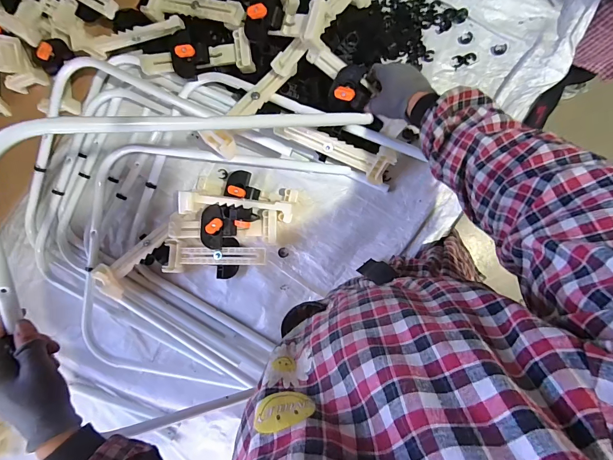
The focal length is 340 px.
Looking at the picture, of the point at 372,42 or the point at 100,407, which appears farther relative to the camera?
the point at 100,407

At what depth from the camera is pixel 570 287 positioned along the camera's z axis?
21.9 centimetres

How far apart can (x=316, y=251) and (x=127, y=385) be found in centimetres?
45.0

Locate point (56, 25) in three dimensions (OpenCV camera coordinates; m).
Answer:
(-0.496, -0.405, 0.681)

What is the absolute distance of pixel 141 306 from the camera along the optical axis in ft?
2.142

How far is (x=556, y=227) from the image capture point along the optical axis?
25.8 centimetres

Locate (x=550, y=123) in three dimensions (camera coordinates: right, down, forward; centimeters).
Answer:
(95.5, -41.8, 134.6)

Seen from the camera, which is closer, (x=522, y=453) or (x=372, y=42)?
(x=522, y=453)

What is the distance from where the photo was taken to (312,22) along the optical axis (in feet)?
1.656

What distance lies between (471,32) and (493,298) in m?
0.551

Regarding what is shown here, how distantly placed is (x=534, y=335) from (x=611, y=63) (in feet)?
2.864

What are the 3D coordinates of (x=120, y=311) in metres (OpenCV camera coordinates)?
(-0.365, 0.159, 0.675)

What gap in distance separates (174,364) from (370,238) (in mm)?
455

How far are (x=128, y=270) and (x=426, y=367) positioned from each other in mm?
590

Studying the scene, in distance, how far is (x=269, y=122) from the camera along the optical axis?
1.476 ft

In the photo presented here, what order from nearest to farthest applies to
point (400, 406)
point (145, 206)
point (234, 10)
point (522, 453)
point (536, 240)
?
point (522, 453)
point (400, 406)
point (536, 240)
point (234, 10)
point (145, 206)

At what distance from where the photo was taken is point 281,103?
0.584 m

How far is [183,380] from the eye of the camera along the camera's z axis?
0.654 meters

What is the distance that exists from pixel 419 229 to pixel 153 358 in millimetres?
561

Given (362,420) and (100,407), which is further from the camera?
(100,407)

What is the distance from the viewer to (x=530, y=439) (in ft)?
0.439

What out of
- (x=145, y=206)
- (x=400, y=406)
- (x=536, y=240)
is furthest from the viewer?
(x=145, y=206)

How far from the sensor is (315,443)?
17.2cm
